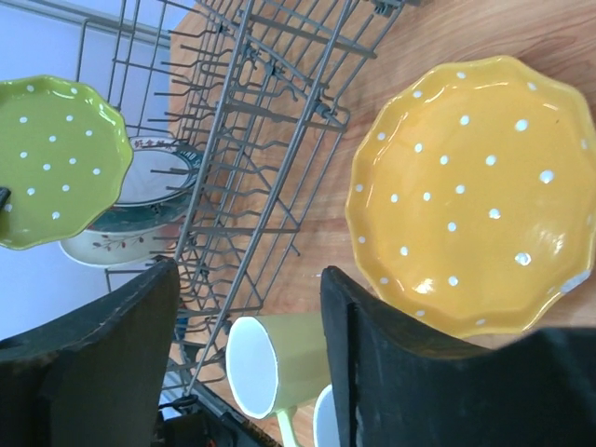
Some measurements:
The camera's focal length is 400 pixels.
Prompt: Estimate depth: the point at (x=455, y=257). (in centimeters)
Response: Roughly 30.2 cm from the viewpoint.

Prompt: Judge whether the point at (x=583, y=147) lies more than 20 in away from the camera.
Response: No.

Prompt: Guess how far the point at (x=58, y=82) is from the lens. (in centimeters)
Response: It's about 41.4 cm away.

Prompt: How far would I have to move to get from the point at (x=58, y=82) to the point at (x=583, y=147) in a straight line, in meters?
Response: Straight line: 0.472 m.

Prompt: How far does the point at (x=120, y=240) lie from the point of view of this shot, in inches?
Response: The depth is 23.4 in.

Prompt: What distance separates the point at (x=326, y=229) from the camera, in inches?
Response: Its depth is about 17.0 in.

